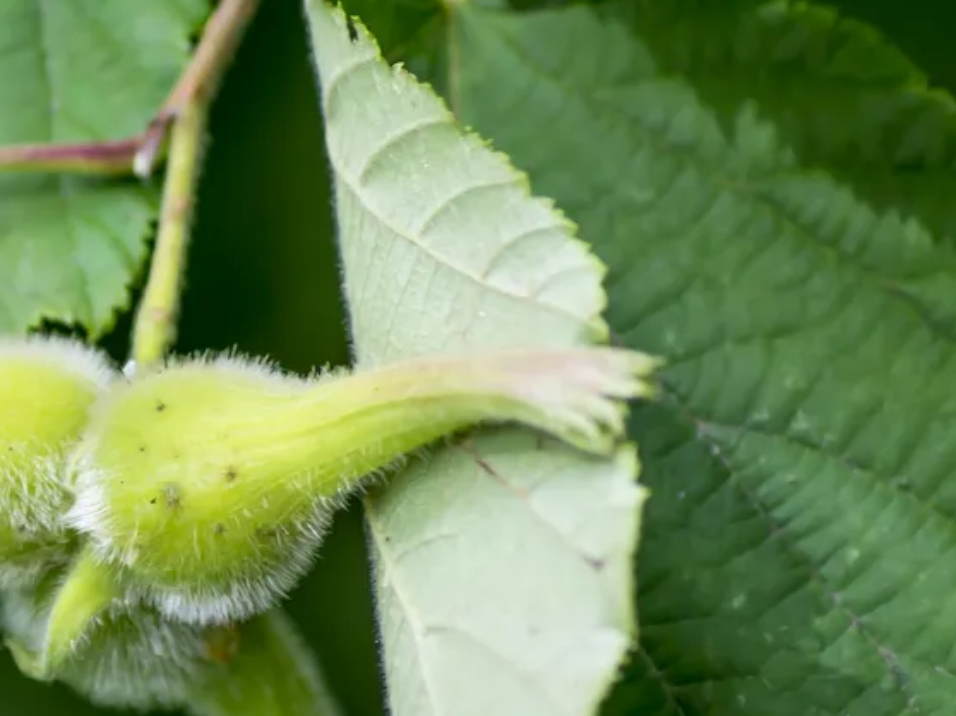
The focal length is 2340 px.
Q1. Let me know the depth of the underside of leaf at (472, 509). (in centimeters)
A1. 16.3

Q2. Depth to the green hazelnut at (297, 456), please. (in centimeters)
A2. 16.9

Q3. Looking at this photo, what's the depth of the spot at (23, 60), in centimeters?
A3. 21.6

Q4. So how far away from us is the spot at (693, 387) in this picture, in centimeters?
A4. 19.4

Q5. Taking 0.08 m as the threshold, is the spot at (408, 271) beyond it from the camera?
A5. yes

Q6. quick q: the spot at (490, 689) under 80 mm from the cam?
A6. no

